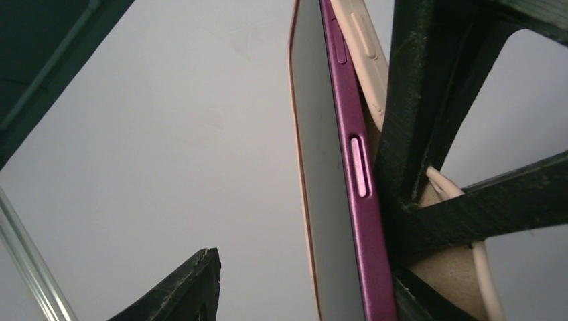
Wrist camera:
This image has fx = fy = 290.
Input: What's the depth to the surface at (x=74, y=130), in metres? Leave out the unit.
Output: 0.586
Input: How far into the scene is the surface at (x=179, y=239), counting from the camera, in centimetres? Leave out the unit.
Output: 50.7
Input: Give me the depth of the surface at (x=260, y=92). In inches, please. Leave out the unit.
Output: 18.4
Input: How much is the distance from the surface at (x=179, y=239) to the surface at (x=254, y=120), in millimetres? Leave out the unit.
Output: 247
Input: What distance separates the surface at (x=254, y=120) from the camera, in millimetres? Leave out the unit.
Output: 469
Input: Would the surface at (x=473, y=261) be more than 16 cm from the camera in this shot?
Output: no
